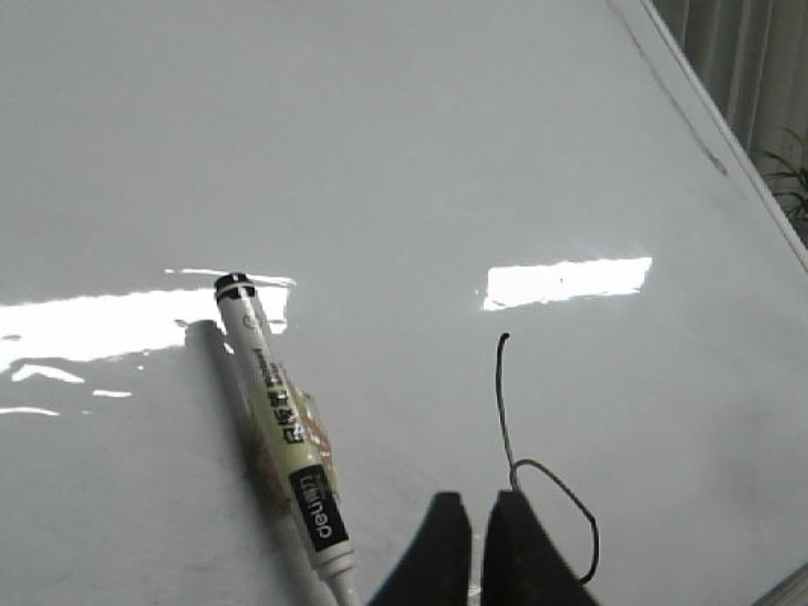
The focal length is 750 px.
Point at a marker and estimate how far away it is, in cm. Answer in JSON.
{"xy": [270, 393], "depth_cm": 27.0}
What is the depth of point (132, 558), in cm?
24.3
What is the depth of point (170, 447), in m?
0.267
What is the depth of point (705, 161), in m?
0.640
